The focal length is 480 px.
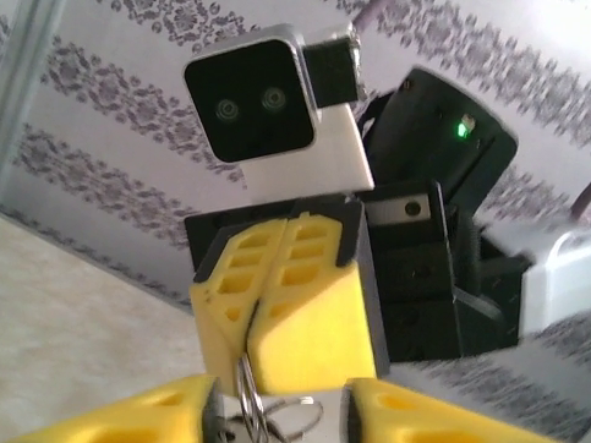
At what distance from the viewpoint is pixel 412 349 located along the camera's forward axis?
0.181 m

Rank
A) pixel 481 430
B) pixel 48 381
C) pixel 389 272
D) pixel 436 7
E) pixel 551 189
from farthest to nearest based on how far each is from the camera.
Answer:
1. pixel 551 189
2. pixel 436 7
3. pixel 48 381
4. pixel 389 272
5. pixel 481 430

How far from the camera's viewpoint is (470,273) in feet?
0.863

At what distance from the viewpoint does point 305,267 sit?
137mm

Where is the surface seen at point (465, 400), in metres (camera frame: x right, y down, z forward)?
(0.272, 0.287, 0.774)

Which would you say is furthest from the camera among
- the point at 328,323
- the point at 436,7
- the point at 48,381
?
the point at 436,7

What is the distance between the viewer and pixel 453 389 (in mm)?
769

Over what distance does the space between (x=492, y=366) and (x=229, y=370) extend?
74.0 centimetres

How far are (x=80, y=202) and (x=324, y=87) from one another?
63.0cm

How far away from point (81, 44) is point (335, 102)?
1.938ft

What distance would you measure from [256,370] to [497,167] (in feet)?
0.643

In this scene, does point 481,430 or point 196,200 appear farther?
point 196,200

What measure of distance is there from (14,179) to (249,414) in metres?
0.728

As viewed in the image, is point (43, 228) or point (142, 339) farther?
point (43, 228)

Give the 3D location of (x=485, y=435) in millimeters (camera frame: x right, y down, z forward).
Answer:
(27, 31, 70)

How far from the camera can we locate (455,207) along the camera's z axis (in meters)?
0.261

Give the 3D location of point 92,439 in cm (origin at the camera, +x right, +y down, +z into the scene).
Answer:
(-3.0, 3.2, 6.9)

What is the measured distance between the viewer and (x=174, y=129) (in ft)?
2.207

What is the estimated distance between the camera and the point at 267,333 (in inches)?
4.47

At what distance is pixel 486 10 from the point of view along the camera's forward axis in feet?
2.003

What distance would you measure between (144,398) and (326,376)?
0.054m

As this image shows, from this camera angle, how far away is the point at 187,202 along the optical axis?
0.703 meters

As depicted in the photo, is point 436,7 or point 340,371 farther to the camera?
point 436,7
